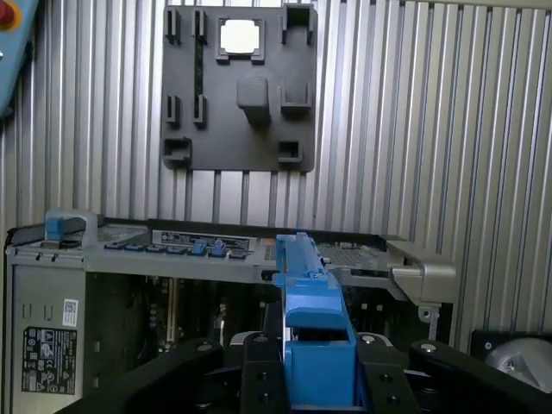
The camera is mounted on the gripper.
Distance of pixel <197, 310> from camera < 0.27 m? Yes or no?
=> No
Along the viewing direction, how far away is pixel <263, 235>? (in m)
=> 0.456 m from the camera.
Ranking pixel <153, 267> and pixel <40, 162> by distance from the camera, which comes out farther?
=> The more distant is pixel <40, 162>.
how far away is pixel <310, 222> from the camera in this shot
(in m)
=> Estimated at 0.474 m.
